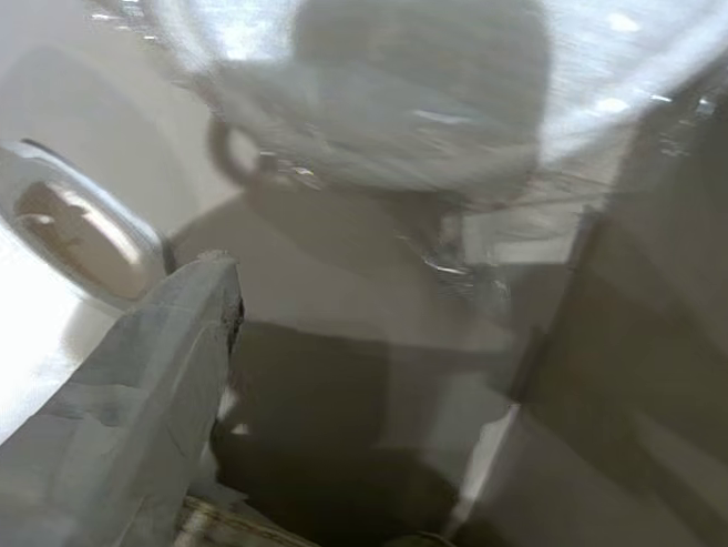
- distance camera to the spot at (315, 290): 24.5 centimeters.
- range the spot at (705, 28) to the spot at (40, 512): 13.2 centimeters.
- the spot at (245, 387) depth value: 25.7 centimeters.
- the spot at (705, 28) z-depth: 12.9 centimeters.
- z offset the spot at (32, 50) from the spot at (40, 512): 11.8 centimeters.
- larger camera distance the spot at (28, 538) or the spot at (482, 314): The spot at (482, 314).
